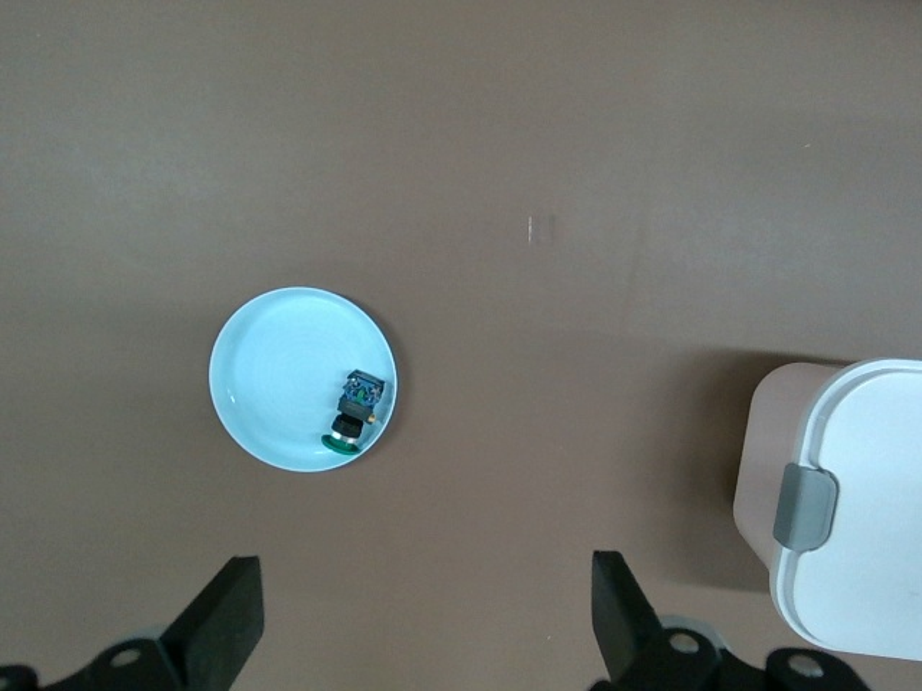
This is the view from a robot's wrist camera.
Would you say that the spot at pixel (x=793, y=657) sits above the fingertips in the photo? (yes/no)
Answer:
No
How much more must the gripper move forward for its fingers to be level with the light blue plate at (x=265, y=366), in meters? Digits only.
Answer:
0.398
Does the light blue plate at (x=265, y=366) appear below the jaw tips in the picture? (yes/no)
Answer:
No
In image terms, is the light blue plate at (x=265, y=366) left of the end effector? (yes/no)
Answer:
Yes
